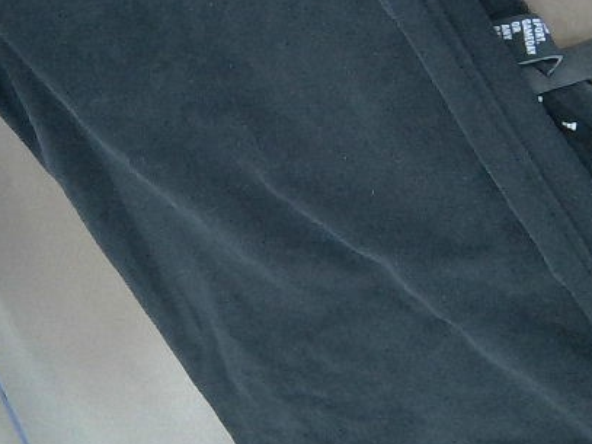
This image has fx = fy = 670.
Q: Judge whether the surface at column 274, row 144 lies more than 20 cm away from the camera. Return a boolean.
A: true
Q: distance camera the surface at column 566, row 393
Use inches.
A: About 13.2 in.
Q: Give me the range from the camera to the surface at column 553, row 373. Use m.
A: Around 0.334 m.
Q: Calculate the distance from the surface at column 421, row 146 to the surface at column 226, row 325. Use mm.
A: My estimate is 197 mm.
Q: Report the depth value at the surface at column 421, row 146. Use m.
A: 0.325 m.
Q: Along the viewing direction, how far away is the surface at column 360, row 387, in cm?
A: I'd say 41.5 cm.
